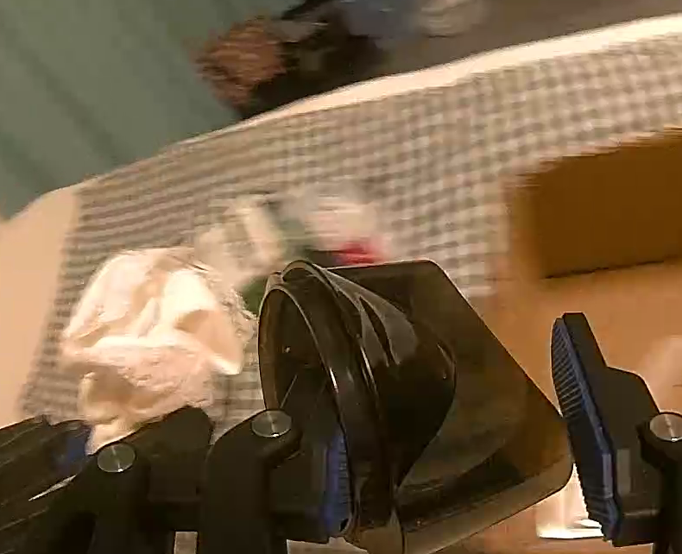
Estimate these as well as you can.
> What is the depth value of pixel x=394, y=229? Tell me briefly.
The range from the camera to pixel x=394, y=229 is 50.0 centimetres.
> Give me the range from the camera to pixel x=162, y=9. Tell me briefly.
The distance from the camera to pixel x=162, y=9 is 152.3 centimetres.
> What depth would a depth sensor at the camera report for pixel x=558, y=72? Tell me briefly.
From where the picture was taken, pixel x=558, y=72 is about 47.0 centimetres away.
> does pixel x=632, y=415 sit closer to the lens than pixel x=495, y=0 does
yep
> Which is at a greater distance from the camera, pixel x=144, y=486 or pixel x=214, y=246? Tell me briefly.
Of the two, pixel x=144, y=486 and pixel x=214, y=246, the farther is pixel x=214, y=246.
